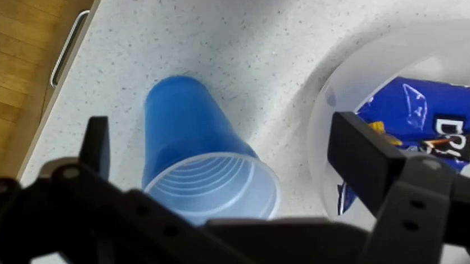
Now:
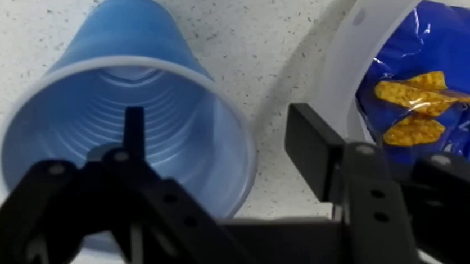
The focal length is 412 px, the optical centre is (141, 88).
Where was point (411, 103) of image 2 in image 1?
hidden
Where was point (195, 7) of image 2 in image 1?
[222, 80]
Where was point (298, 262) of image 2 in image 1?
on the gripper
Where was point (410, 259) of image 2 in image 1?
on the gripper
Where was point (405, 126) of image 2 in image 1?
hidden
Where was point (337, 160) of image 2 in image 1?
on the gripper
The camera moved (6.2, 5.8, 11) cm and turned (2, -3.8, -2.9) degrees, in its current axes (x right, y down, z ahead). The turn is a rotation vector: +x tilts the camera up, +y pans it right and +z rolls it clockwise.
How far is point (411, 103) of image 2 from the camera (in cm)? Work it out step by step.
Match in image 1: hidden, so can't triangulate
Depth ≈ 19.9 cm
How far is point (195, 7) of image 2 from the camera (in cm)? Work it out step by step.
Match in image 1: (222, 80)
Lens distortion: small
With the camera's turn undone = (222, 80) rotated by (-2, 3.8, 2.9) degrees = (251, 99)
Disparity in y = 99 − 7 = 92 px
Pixels from centre = 99 − 88 = 11 px
Depth = (focal length × move down − pixels from centre × move ahead) / disparity = (412 × 5.8 − 11 × 11) / 92 = (2389.6 − 121) / 92 = 2268.6 / 92 = 24.7 cm
